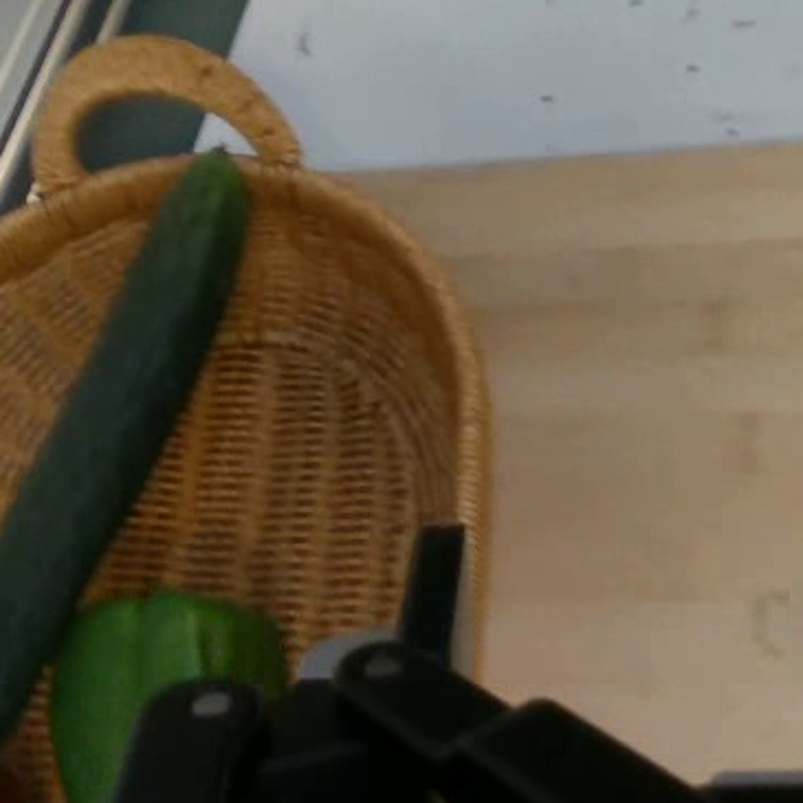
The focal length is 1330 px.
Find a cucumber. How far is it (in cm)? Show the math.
Pixel: (117, 419)
Opposite edges: (13, 504), (102, 552)
Size in pixels = sqrt((102 - 13)^2 + (552 - 504)^2) = 101 px
Real size: about 3.2 cm
Distance = focal length * real size / size in pixels = 1330 * 3.2 / 101 = 42.1 cm
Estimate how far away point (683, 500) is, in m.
0.481
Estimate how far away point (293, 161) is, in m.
0.490
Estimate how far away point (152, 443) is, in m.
0.456
